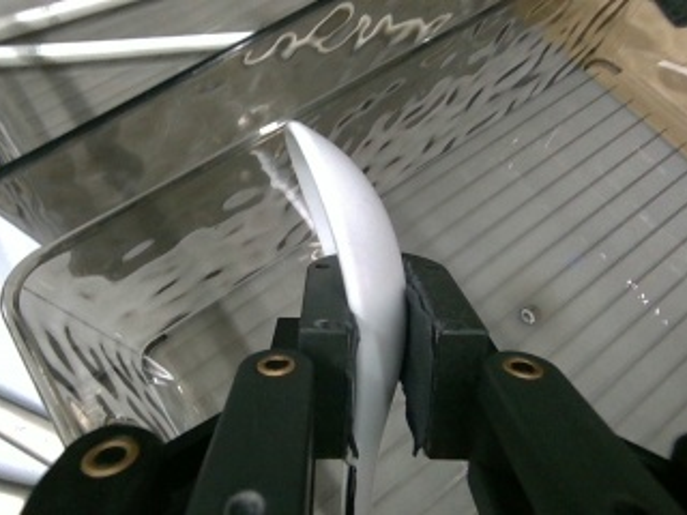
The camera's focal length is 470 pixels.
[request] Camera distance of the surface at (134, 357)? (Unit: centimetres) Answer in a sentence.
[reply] Judging by eye, the surface at (134, 357) is 15.7 cm from the camera.
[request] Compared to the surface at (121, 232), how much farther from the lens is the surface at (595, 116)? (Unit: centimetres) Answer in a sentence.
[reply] Subtracting the depth of the surface at (121, 232) from that of the surface at (595, 116) gives 10.4 cm.
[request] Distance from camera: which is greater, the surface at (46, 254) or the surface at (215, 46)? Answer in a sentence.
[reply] Of the pair the surface at (46, 254) and the surface at (215, 46), the one farther out is the surface at (215, 46).
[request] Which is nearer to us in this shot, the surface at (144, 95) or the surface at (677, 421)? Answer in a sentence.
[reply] Between the surface at (144, 95) and the surface at (677, 421), the lens is nearest to the surface at (144, 95).
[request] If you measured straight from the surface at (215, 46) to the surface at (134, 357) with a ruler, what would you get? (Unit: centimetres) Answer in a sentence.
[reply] The vector from the surface at (215, 46) to the surface at (134, 357) has a length of 15.5 cm.
